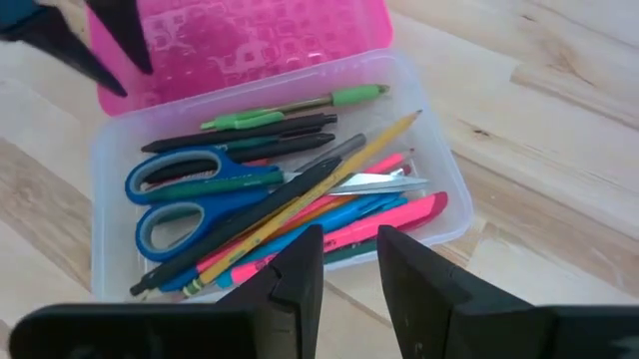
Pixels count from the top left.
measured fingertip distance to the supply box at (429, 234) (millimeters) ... 118
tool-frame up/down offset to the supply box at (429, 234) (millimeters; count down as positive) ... 50
